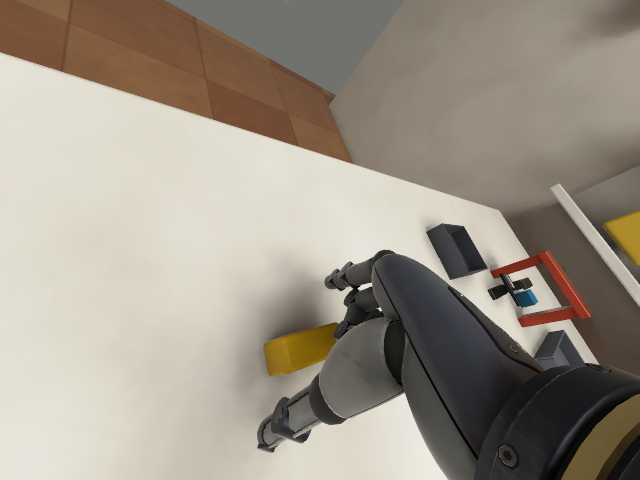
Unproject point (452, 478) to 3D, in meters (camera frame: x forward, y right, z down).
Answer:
(0.062, 0.034, 0.062)

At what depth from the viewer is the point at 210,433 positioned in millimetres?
146

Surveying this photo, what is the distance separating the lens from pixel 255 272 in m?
0.213

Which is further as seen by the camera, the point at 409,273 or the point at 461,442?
the point at 409,273

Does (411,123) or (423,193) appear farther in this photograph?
(411,123)

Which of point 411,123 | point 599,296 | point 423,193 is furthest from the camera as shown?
point 411,123

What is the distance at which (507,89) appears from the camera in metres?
1.303

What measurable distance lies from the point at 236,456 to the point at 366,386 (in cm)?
12.0

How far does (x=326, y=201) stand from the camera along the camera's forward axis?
0.324 metres

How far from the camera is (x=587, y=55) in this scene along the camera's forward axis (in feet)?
3.548

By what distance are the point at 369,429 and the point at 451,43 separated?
2.095 meters

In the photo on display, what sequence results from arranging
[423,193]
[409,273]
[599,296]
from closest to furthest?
[409,273]
[423,193]
[599,296]

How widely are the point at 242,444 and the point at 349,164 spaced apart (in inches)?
15.06

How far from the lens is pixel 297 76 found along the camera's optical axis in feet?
7.570

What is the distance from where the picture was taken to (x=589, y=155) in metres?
1.075

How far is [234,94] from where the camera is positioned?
1.597 meters

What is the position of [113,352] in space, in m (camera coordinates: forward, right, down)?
(0.137, -0.119, 0.065)

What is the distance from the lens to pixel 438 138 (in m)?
1.582

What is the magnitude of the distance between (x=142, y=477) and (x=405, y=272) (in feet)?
0.555

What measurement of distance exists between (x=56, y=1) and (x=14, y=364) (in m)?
1.904

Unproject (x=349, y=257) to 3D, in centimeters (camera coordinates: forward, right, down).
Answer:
(29.9, 3.7, 2.2)

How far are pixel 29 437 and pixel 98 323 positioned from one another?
2.02 inches

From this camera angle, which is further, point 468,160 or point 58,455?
point 468,160
